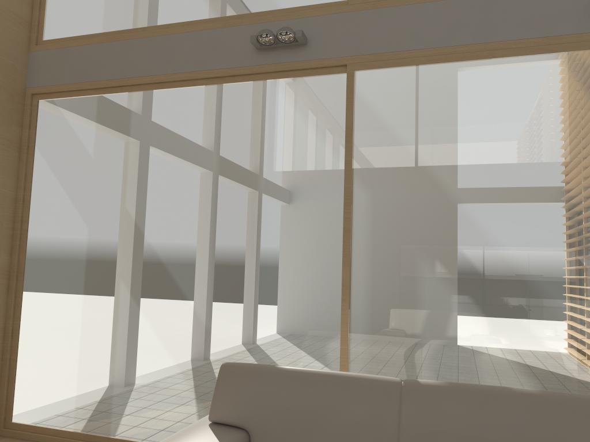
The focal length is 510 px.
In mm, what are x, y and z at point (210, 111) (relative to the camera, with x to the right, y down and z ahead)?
(-600, -775, 3607)

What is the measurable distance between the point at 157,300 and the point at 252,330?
737mm

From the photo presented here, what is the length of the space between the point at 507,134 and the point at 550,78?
394mm

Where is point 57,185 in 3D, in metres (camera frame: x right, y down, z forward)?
(-1.84, -0.27, 3.95)

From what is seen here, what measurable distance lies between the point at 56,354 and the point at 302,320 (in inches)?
76.0

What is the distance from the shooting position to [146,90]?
12.4 feet

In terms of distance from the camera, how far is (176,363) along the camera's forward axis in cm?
349

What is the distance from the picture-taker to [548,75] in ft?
9.61

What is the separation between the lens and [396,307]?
306 cm

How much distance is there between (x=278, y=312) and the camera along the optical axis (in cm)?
330

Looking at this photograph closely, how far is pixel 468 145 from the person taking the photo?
3.03 metres

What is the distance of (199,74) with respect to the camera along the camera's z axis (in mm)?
3634

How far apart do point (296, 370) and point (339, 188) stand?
128cm

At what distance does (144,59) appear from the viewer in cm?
379

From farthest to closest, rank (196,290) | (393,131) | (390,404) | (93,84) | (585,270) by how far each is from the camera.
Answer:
(93,84) > (196,290) > (393,131) > (585,270) > (390,404)

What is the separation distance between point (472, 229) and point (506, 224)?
187 millimetres

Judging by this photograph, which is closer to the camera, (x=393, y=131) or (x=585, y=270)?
(x=585, y=270)

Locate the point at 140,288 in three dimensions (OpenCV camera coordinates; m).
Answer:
(-1.10, 0.48, 3.63)

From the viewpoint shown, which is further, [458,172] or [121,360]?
[121,360]

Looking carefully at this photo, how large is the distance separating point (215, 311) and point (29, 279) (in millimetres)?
1599

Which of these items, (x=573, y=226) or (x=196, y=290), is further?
(x=196, y=290)

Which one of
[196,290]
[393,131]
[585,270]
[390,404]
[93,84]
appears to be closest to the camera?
[390,404]

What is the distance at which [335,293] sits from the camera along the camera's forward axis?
126 inches
